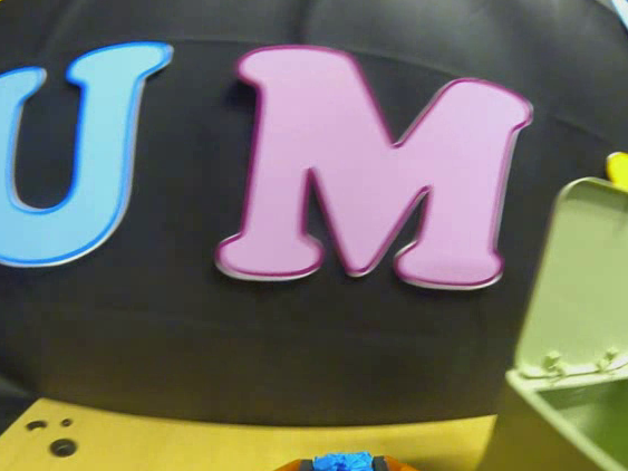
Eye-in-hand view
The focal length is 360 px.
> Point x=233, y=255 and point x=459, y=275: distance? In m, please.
roughly 0.277 metres
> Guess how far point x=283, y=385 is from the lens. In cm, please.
roughly 45.2 centimetres
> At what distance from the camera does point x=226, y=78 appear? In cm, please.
roughly 38.1 centimetres
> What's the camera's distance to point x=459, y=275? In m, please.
roughly 0.421 metres
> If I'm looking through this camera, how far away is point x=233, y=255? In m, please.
roughly 0.405 metres
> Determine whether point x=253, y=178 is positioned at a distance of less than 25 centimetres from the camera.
nope
